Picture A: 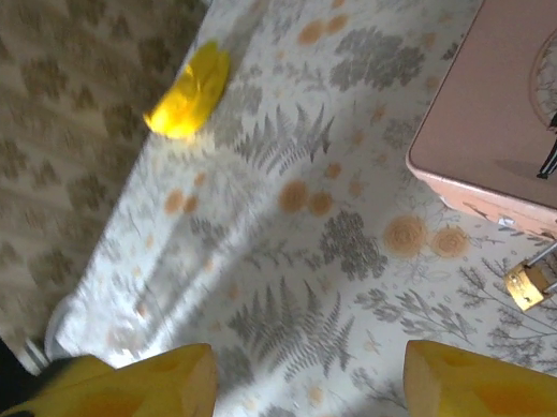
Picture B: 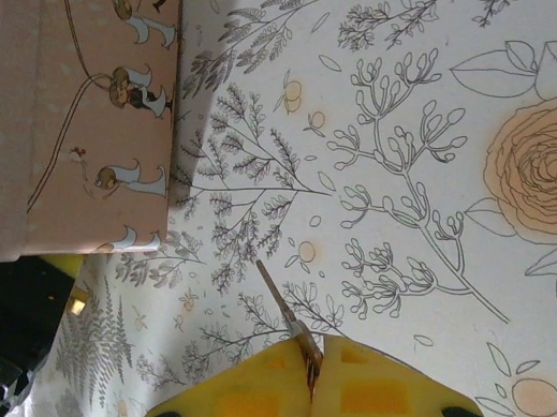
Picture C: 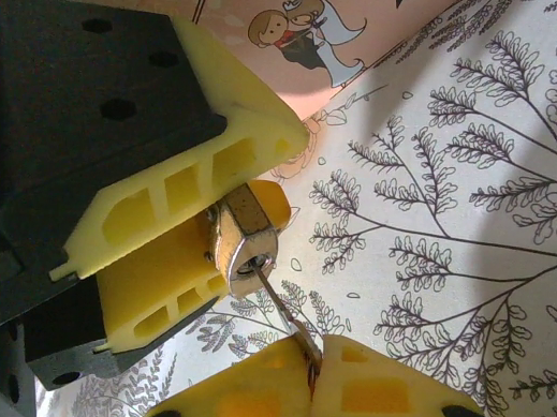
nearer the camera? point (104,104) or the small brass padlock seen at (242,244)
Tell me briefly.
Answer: Looks like point (104,104).
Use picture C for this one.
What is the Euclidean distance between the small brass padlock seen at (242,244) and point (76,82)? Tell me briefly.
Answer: I get 4.5 cm.
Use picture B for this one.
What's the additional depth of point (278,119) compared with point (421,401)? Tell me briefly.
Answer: Something like 12.4 cm.
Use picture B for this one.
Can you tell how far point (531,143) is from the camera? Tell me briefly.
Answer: About 11.5 cm from the camera.
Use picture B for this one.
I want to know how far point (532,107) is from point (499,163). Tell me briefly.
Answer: Close to 1.8 cm.
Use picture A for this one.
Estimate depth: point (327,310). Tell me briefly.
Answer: It's roughly 40.6 cm from the lens.
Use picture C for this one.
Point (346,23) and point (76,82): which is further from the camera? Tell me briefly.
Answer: It's point (346,23).
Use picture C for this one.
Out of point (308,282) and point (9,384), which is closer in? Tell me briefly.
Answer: The closer one is point (9,384).
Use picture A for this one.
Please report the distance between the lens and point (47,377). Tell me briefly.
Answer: The depth is 13.6 cm.
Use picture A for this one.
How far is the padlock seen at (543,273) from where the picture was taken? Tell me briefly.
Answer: Estimated at 30.3 cm.
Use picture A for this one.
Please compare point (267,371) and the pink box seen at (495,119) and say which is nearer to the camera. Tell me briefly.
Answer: The pink box seen at (495,119), I think.
